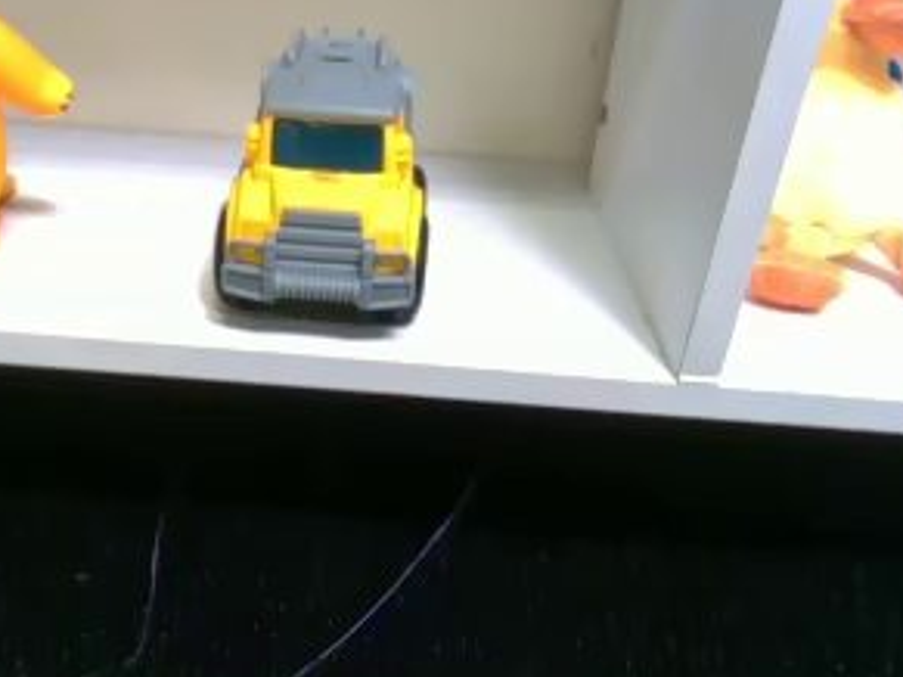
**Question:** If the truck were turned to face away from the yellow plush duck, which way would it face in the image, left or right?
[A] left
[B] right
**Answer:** [A]

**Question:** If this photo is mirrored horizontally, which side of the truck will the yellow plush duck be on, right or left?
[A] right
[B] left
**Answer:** [B]

